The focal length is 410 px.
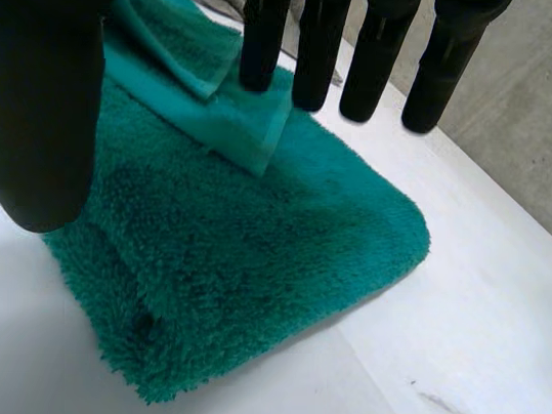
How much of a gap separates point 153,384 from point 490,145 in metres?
0.650

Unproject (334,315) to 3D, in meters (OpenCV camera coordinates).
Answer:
(0.027, 0.050, 0.188)

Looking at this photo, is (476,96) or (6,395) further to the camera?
(476,96)

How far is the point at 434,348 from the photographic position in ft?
0.702

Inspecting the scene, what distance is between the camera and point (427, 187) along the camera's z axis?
39.6 centimetres

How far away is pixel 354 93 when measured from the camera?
0.151 meters

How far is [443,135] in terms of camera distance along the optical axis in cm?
65.2

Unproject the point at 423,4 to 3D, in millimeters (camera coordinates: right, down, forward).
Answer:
(246, -338, 677)

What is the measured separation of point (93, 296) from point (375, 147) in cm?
31.7

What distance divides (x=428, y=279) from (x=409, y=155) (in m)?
0.207

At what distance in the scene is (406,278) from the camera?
9.74 inches

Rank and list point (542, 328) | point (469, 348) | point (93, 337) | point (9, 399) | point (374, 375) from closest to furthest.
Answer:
point (9, 399)
point (93, 337)
point (374, 375)
point (469, 348)
point (542, 328)

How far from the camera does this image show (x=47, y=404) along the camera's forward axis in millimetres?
104

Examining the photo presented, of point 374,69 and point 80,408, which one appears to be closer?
point 80,408

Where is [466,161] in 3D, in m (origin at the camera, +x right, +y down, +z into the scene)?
(0.280, -0.067, 0.603)

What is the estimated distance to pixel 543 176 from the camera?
0.592 metres

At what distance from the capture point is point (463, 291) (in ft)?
0.919

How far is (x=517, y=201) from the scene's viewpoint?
2.015 feet

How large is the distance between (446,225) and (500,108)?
1.221 feet

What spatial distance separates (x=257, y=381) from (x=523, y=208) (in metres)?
0.601

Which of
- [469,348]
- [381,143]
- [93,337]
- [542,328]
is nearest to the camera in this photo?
[93,337]

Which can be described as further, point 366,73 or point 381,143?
point 381,143

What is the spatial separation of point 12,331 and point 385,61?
0.145 m
